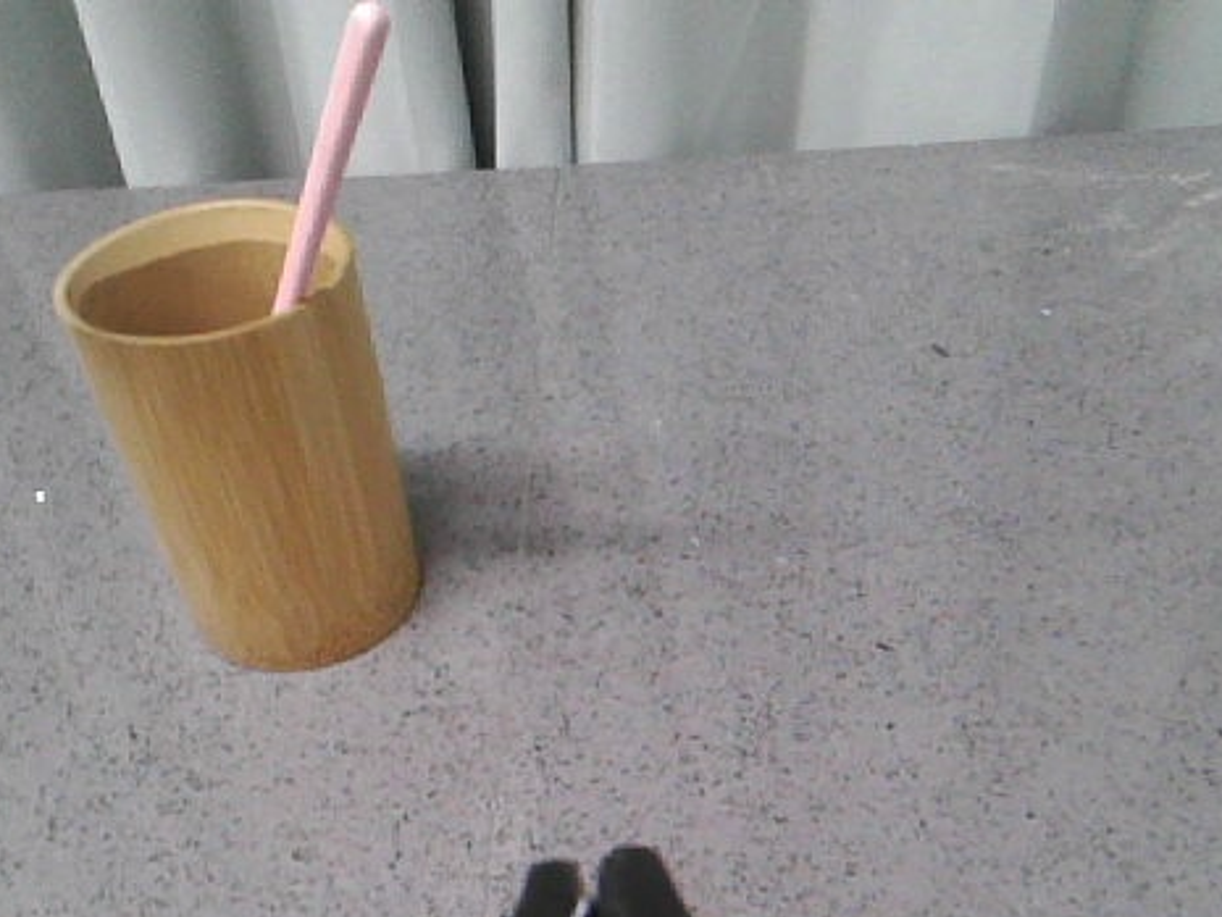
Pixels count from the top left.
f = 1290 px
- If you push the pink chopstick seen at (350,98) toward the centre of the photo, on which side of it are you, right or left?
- left
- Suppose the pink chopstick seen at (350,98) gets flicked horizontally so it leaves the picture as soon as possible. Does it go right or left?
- left
